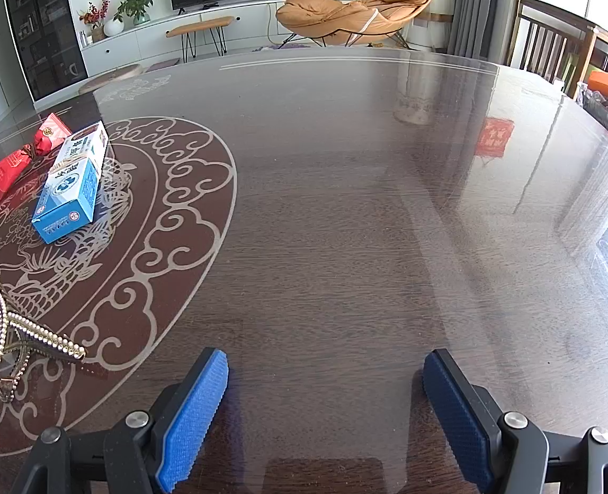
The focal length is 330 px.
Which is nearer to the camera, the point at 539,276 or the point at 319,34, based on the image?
the point at 539,276

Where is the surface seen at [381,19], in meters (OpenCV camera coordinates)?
(0.363, -1.135, 1.295)

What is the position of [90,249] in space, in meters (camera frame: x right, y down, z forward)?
(-0.130, -0.001, 0.168)

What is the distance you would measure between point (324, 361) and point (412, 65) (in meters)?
0.392

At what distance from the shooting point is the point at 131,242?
169 mm

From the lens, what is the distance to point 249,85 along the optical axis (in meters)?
0.316

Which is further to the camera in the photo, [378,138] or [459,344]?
[378,138]

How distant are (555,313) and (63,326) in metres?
0.253

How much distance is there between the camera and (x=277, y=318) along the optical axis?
134 millimetres

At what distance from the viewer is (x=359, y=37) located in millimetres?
1390

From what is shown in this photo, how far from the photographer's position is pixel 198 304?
0.460ft

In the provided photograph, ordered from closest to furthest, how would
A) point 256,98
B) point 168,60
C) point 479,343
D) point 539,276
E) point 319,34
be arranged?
1. point 479,343
2. point 539,276
3. point 256,98
4. point 319,34
5. point 168,60

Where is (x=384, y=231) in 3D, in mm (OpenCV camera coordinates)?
(41, -8, 165)

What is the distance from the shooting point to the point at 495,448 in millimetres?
57

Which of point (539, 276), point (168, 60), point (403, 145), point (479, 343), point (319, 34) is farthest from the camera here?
point (168, 60)

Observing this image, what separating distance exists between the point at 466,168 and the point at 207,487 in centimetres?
23.3

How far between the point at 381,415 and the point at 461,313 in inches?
2.30

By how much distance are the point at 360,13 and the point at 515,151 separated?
4.723 feet

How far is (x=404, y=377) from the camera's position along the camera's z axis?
11.3cm

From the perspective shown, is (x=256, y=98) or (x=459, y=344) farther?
(x=256, y=98)

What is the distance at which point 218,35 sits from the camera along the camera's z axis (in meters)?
2.182

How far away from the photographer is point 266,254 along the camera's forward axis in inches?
6.20

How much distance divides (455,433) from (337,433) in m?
0.043
